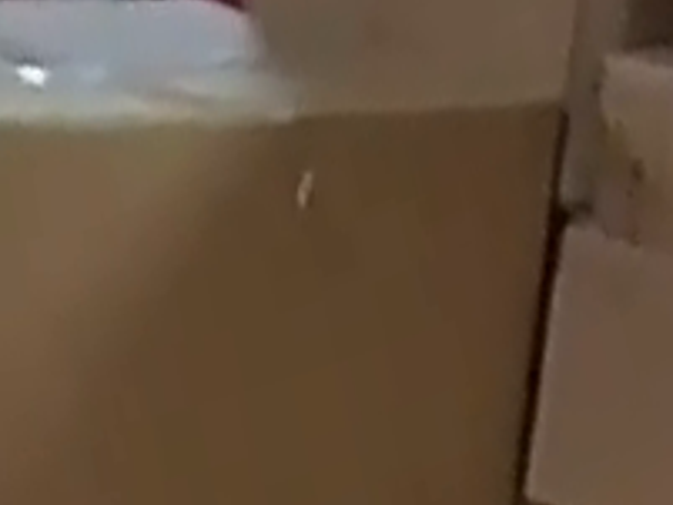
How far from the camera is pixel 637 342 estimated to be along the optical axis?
1493 millimetres

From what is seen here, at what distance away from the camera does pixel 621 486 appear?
1484 millimetres

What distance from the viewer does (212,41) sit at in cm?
161.1

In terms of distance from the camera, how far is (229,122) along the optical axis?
1381 millimetres

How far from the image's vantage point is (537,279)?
1.702 metres

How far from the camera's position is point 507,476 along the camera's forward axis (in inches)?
69.61

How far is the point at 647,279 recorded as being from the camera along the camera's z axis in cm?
148.8

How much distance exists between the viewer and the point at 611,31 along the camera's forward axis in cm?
171.8

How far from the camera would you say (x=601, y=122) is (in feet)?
5.334
